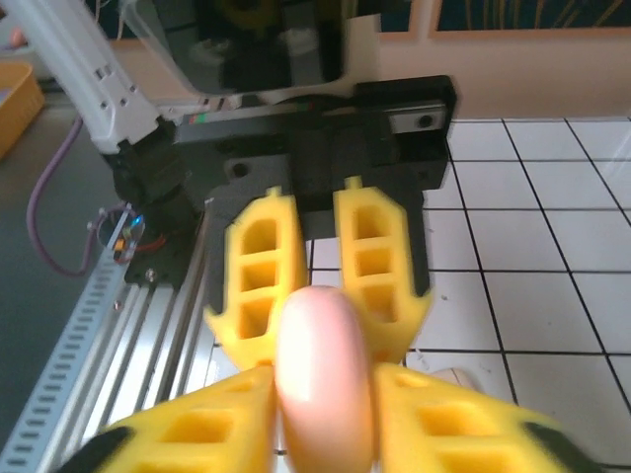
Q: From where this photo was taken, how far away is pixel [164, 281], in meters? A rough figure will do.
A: about 0.46 meters
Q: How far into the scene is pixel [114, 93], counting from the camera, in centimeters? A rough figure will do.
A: about 37 centimeters
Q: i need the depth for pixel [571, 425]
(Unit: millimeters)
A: about 344 millimeters
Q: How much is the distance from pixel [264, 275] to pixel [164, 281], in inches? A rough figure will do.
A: about 15 inches
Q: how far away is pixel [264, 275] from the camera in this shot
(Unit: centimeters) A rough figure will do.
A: about 12 centimeters
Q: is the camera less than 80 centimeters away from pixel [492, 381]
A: yes
